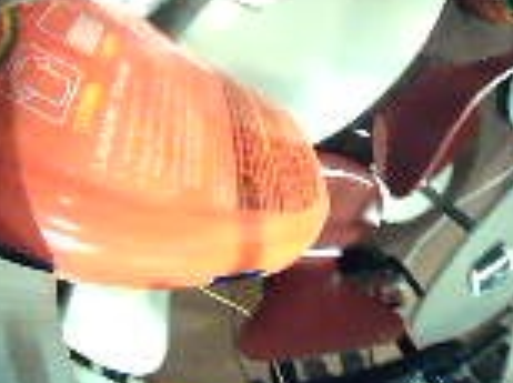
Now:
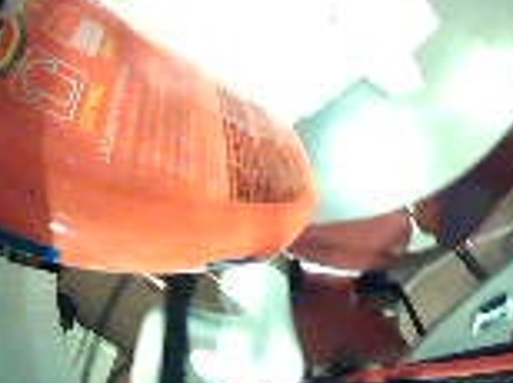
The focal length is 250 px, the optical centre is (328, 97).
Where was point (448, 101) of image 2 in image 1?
[332, 10]
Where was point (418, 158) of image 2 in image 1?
[313, 82]
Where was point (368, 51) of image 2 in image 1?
out of view
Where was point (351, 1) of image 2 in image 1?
out of view
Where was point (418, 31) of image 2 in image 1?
out of view
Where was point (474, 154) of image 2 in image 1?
[390, 71]
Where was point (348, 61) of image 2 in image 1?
out of view
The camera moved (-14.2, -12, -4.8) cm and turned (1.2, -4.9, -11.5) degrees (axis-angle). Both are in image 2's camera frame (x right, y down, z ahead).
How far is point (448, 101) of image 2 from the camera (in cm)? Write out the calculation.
Same point in image 1: (332, 10)
Lens distortion: too large to triangulate
Estimated depth ≈ 40.1 cm
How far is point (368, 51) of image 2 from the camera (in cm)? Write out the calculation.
Same point in image 1: out of view, so can't triangulate
Estimated depth ≈ 26.0 cm
